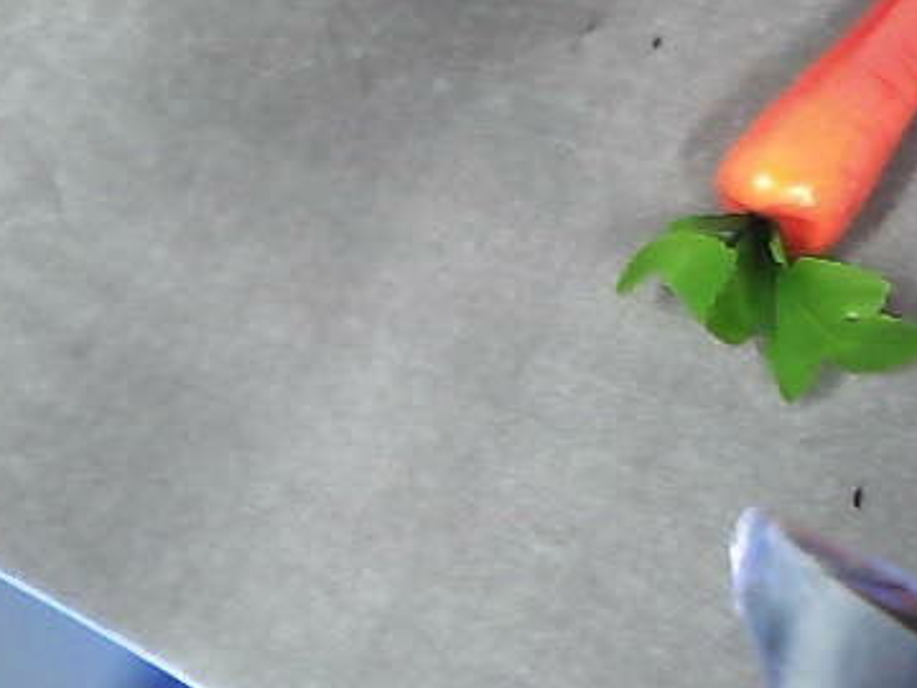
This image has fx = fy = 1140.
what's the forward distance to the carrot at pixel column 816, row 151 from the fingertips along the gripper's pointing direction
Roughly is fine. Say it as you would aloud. Two hundred six millimetres
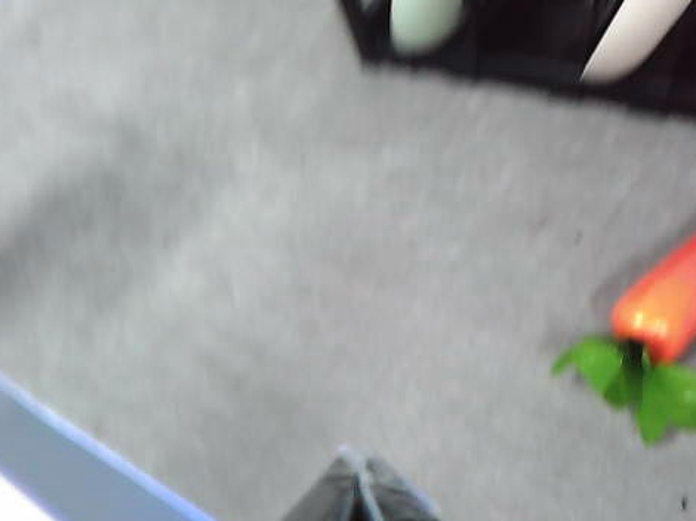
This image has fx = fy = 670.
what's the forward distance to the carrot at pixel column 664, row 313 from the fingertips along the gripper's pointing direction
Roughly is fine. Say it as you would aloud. Two hundred millimetres
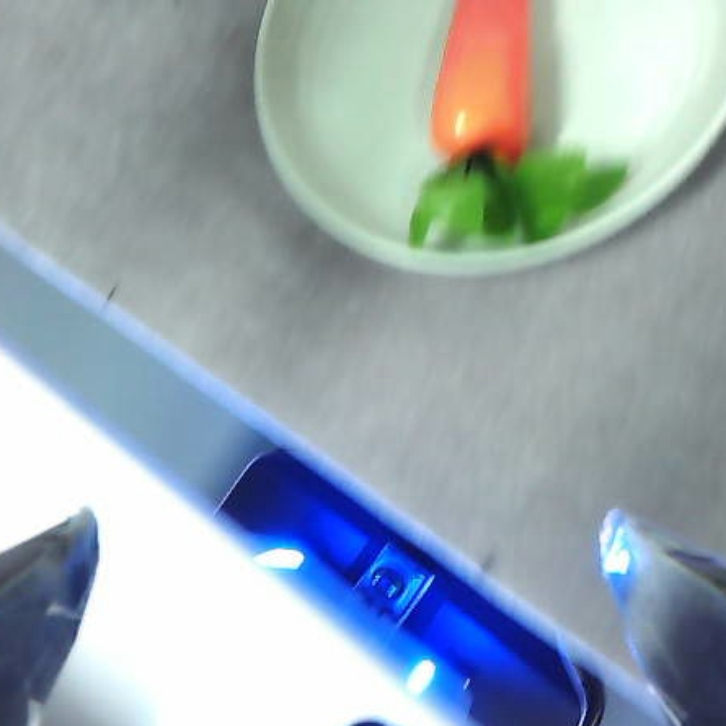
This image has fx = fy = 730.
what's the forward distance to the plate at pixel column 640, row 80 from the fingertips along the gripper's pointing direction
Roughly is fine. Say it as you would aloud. Two hundred six millimetres
